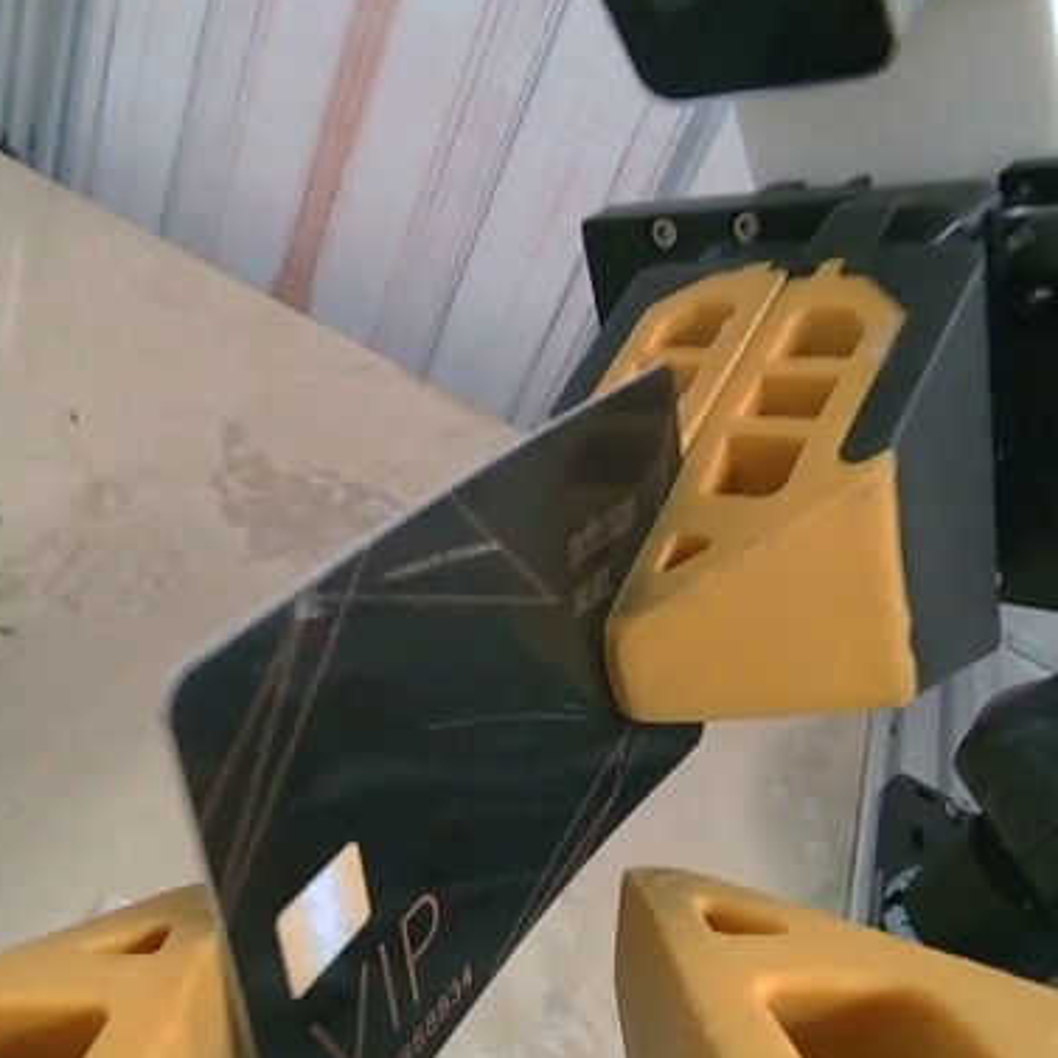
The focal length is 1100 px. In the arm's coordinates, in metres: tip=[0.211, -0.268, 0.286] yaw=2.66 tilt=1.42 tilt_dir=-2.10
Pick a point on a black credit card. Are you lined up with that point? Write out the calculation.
Black credit card: at (430, 753)
Spot straight below the gripper: (406, 958)
Error right in the picture ≈ -0.002 m
Error up in the picture ≈ 0.012 m
Picture right, in the arm's axes = (cos(yaw), sin(yaw)) = (cos(2.66), sin(2.66)) = (-0.886, 0.463)
Picture up, in the arm's axes = (-sin(yaw), cos(yaw)) = (-0.463, -0.886)
Move = error right × picture right + error up × picture up = -0.002 × (-0.886, 0.463) + 0.012 × (-0.463, -0.886) = (-0.004, -0.012) m
Goal = tip + move = (0.211, -0.268) + (-0.004, -0.012) = (0.207, -0.280) m
Distance to move = √((-0.004)² + (-0.012)²) = 0.013 m
Lined up (within 0.02 m)? 0.013 < 0.02, so yes
